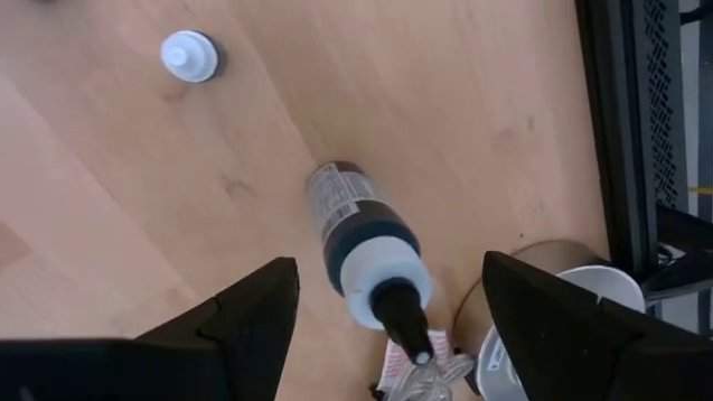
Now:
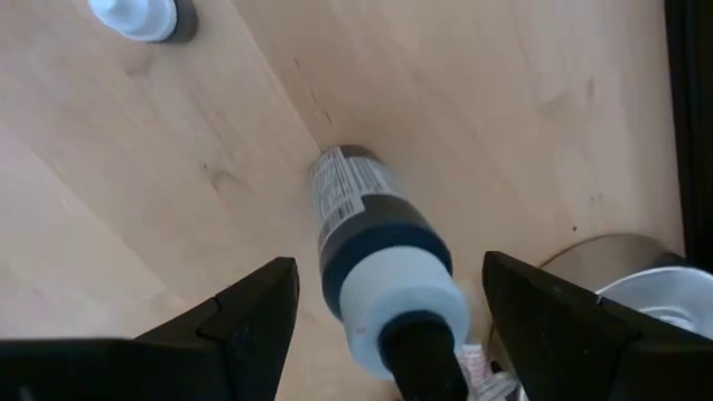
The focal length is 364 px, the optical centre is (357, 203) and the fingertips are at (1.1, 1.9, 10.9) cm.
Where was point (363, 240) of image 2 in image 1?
[357, 233]
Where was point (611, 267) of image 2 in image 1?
[550, 266]
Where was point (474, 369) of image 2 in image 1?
[440, 352]
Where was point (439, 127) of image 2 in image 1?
[412, 149]
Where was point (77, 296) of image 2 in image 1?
[101, 285]
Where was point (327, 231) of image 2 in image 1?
[330, 226]
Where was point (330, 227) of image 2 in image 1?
[333, 224]
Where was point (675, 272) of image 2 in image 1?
[596, 270]
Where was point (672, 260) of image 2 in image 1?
[598, 262]
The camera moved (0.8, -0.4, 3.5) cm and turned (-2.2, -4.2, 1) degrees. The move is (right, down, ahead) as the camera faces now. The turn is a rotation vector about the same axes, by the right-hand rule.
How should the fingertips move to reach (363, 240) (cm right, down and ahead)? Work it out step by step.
Match in image 1: (357, 233)
Lens distortion: small
Without the rotation = (357, 233) rotated by (2.2, 4.2, -1) degrees = (384, 219)
Shift in x = 384 - 363 = 21 px
Pixels from centre = 384 - 357 = 27 px
Depth = (focal length * move right - pixels from centre * move ahead) / shift = (364 * 0.8 - 27 * 3.5) / 21 = (291.2 - 94.5) / 21 = 196.7 / 21 = 9.4 cm
Right of the camera = (x - centre x) * depth / focal length = (363 - 357) * 9.4 / 364 = 0.2 cm
Down from the camera = (y - centre y) * depth / focal length = (240 - 203) * 9.4 / 364 = 1.0 cm
From the fingertips = (right, down, depth) - fingertips = (0.2, 1.0, 9.4) - (1.1, 1.9, 10.9) = (-0.9, -0.9, -1.5) cm
Between the fingers? maybe
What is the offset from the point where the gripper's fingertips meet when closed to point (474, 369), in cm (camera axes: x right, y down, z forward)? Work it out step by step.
Match in image 1: (440, 352)
Lens distortion: small
Without the rotation = (440, 352) rotated by (2.2, 4.2, -1) degrees = (470, 337)
Shift in y = 337 - 369 = -32 px
Pixels from centre = 337 - 203 = 134 px
Depth = (focal length * move down - pixels from centre * move ahead) / shift = (364 * (-0.4) - 134 * 3.5) / (-32) = (-145.6 - 469) / (-32) = -614.6 / (-32) = 19.2 cm
Right of the camera = (x - centre x) * depth / focal length = (474 - 357) * 19.2 / 364 = 6.2 cm
Down from the camera = (y - centre y) * depth / focal length = (369 - 203) * 19.2 / 364 = 8.8 cm
From the fingertips = (right, down, depth) - fingertips = (6.2, 8.8, 19.2) - (1.1, 1.9, 10.9) = (5.1, 6.9, 8.3) cm
Between the fingers? no
